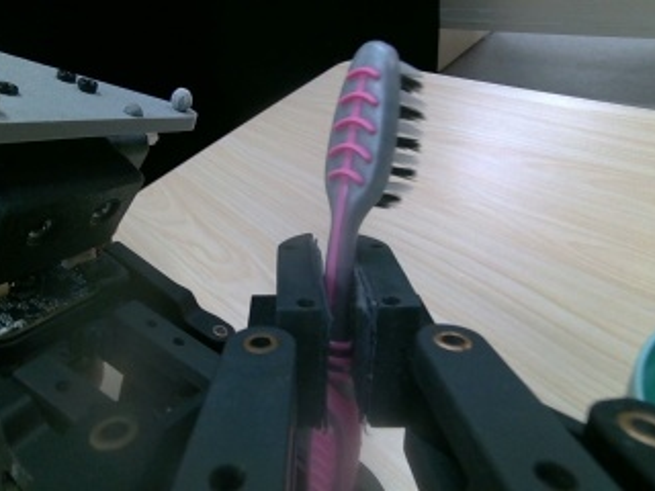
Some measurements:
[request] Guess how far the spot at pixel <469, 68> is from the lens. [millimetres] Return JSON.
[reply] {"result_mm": 1906}
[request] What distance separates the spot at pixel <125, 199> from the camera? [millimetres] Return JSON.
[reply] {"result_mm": 122}
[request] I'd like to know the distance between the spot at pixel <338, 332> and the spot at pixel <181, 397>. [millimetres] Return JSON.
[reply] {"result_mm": 70}
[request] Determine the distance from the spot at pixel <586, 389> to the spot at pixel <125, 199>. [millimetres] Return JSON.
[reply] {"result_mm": 252}
